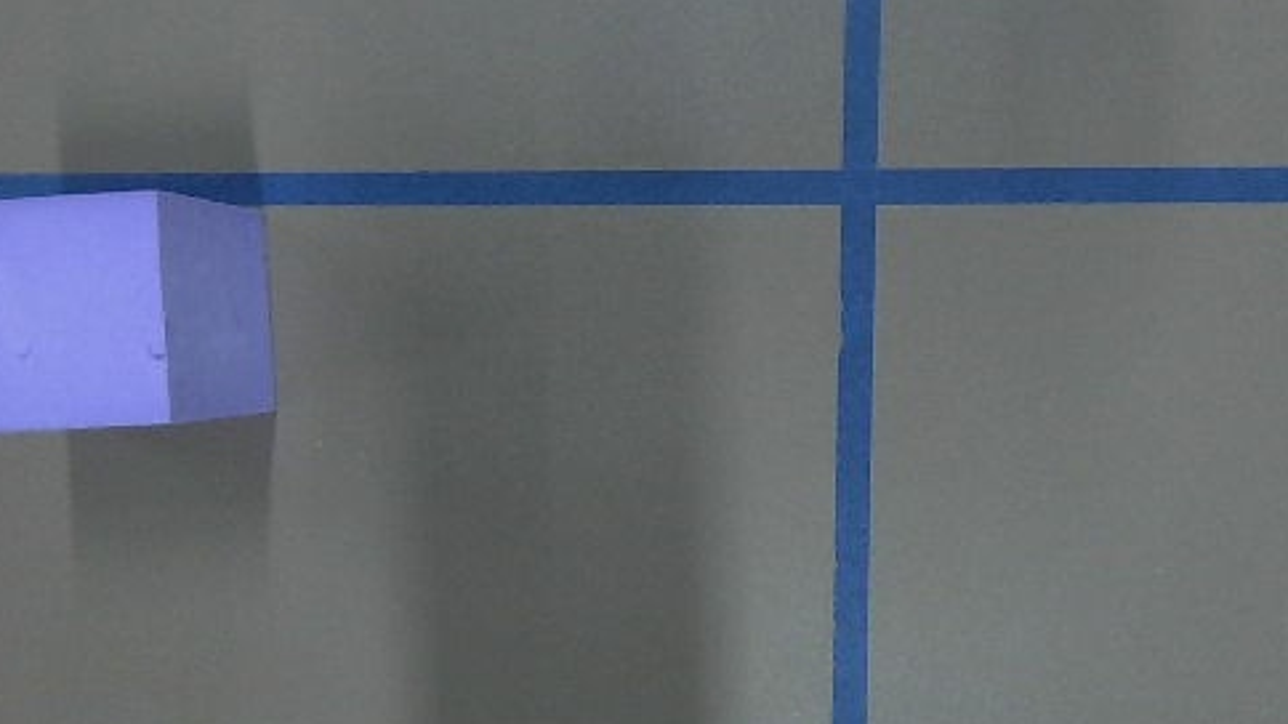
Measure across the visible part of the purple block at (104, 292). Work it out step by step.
Physical size ≈ 6.0 cm
Edges: (99, 192), (112, 426)
Apparent size = √((112 - 99)² + (426 - 192)²) = 234 px
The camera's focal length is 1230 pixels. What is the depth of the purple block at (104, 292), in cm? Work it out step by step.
Depth = focal length · physical size / apparent size = 1230 · 6.0 / 234 = 31.5 cm
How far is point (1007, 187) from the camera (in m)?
0.348
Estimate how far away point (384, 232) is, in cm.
36.7
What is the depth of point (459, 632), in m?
0.368
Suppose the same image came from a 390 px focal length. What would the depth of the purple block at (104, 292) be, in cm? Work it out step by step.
Depth = focal length · physical size / apparent size = 390 · 6.0 / 234 = 10.0 cm
